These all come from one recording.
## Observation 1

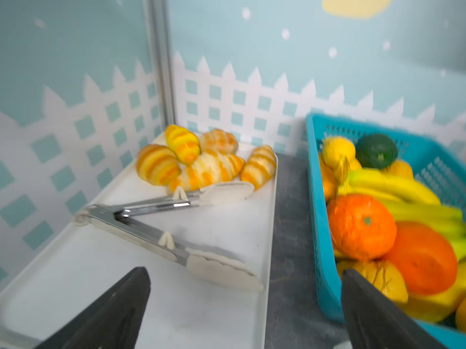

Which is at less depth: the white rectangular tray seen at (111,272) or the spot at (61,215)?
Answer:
the white rectangular tray seen at (111,272)
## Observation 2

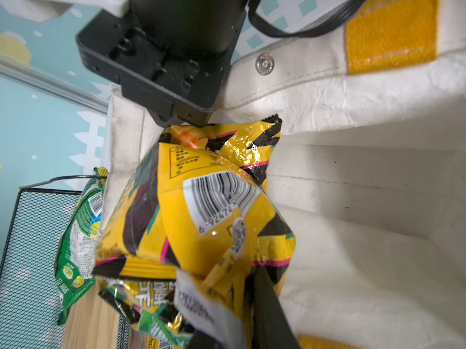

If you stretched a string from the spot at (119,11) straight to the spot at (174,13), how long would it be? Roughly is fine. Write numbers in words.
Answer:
three centimetres
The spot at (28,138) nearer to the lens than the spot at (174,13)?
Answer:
no
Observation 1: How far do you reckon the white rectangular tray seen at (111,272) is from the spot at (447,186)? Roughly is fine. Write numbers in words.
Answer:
fifty-one centimetres
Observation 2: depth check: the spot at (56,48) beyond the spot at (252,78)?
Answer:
yes
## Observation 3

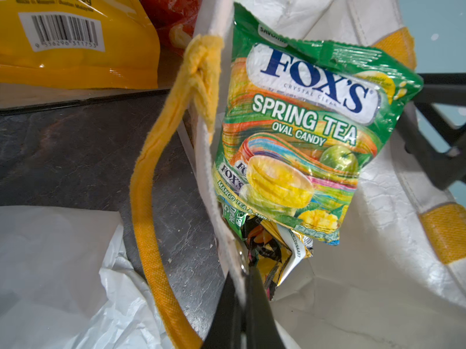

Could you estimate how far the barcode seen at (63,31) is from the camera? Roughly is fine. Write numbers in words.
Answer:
fifteen centimetres
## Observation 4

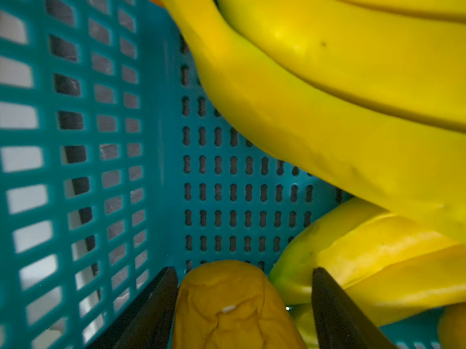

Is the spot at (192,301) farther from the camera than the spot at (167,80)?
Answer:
no
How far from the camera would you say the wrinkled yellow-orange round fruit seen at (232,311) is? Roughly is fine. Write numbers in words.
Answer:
eight centimetres
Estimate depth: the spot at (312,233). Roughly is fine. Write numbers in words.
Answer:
ten centimetres
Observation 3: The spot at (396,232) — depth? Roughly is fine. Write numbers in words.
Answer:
sixteen centimetres
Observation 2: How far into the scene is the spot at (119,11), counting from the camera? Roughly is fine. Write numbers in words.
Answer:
nine centimetres
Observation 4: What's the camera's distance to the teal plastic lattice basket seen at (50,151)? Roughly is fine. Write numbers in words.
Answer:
seven centimetres
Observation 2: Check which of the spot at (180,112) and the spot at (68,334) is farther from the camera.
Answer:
the spot at (68,334)
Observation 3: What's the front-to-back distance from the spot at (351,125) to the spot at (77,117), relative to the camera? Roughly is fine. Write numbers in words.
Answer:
eleven centimetres
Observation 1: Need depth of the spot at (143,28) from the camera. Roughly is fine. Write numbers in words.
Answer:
thirty-eight centimetres
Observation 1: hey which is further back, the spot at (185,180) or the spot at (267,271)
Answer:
the spot at (185,180)
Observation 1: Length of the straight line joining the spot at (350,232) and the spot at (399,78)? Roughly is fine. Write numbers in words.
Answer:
thirty-four centimetres
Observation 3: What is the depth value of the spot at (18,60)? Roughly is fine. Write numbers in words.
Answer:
fourteen centimetres
